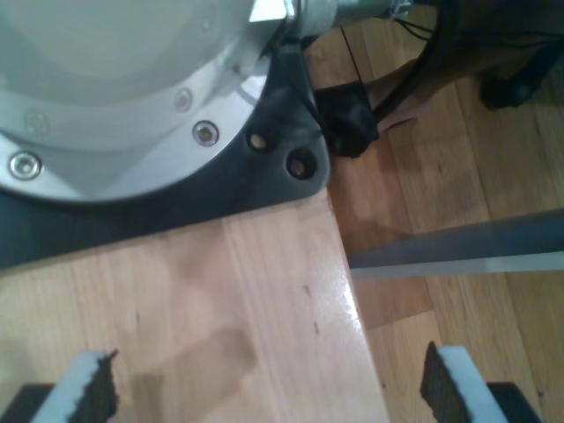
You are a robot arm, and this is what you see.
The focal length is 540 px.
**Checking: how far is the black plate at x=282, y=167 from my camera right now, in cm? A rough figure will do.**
approximately 19 cm

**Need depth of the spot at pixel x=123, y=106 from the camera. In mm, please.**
approximately 97 mm

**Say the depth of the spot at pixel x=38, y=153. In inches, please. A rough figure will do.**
approximately 5 in

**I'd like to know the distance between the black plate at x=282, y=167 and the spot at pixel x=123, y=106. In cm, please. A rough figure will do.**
approximately 10 cm

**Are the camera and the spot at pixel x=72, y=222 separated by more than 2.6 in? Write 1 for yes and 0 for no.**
1

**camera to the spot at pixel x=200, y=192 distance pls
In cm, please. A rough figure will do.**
approximately 17 cm

